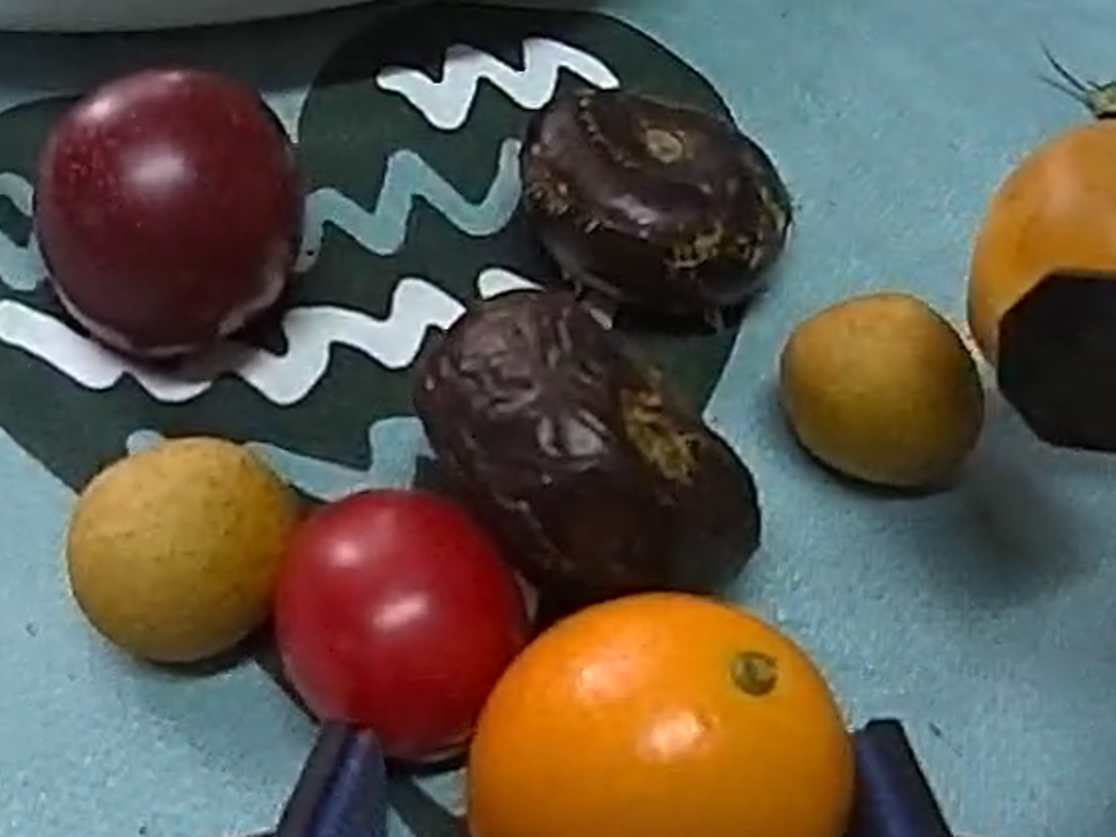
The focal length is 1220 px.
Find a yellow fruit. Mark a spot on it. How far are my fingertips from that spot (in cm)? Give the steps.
Where the fingertips would meet: pixel (604, 754), depth: about 13.1 cm
Yellow fruit: pixel (183, 532), depth: about 12.8 cm
Ahead = object depth - fingertip depth = 12.8 - 13.1 = -0.3 cm
Right of the fingertips: about -4.6 cm
Down from the fingertips: about -2.4 cm
Distance = sqrt(ahead^2 + right^2 + down^2) = sqrt((-0.3)^2 + (-4.6)^2 + (-2.4)^2) = 5.2 cm
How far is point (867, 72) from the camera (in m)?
0.228
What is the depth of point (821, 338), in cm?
15.9
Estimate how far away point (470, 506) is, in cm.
12.8
